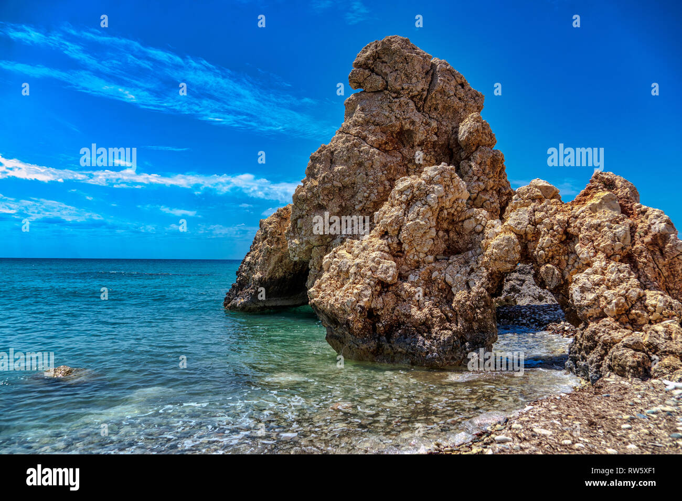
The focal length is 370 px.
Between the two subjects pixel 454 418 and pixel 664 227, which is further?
pixel 664 227

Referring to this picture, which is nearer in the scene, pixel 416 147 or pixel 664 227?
pixel 664 227

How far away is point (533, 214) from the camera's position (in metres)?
11.3

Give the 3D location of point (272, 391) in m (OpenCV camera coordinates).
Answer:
(-1.94, 3.97, 10.37)

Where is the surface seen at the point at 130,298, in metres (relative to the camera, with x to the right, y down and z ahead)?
(-20.24, 4.68, 35.44)

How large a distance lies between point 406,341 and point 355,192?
9.65 metres

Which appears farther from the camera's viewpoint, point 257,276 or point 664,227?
point 257,276

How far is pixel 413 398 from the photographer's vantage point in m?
9.15

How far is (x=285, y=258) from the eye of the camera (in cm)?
2509

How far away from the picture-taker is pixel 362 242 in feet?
44.7

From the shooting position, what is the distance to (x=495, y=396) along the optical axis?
9.01 metres

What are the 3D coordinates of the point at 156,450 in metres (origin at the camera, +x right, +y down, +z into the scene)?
(-3.54, 3.84, 7.04)

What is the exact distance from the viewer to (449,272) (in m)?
12.3

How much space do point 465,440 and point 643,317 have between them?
5646 mm

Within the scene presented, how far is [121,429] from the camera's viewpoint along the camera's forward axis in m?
7.95

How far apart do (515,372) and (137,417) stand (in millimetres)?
10294

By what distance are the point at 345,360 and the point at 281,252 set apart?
1305 cm

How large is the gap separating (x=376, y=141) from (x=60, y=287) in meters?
46.0

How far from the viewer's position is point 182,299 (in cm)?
3597

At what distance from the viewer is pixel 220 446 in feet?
23.3

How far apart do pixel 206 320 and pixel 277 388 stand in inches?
573
